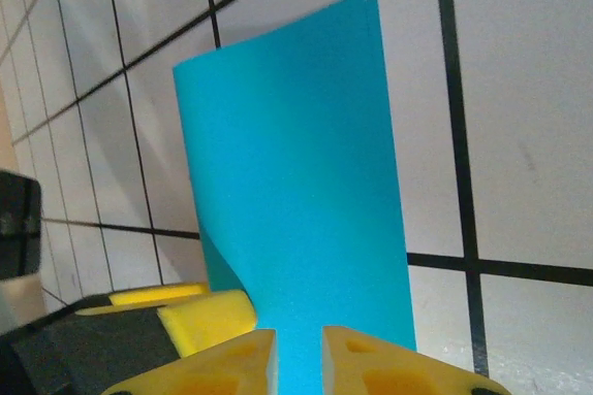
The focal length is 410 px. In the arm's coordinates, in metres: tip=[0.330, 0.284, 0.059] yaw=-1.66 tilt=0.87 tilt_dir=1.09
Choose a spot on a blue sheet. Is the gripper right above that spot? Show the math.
Blue sheet: at (285, 108)
Spot straight below the gripper: (411, 291)
Offset right in the picture ≈ -0.048 m
Offset up in the picture ≈ 0.057 m
Picture right, in the arm's axes = (cos(yaw), sin(yaw)) = (cos(-1.66), sin(-1.66)) = (-0.089, -0.996)
Picture up, in the arm's axes = (-sin(yaw), cos(yaw)) = (0.996, -0.089)
Move = offset right * picture right + offset up * picture up = -0.048 * (-0.089, -0.996) + 0.057 * (0.996, -0.089) = (0.061, 0.043) m
Target = tip + move = (0.330, 0.284) + (0.061, 0.043) = (0.391, 0.327) m
Length of the move = sqrt(0.061^2 + 0.043^2) = 0.075 m
Lined up (within 0.02 m)? 0.075 >= 0.02, so no
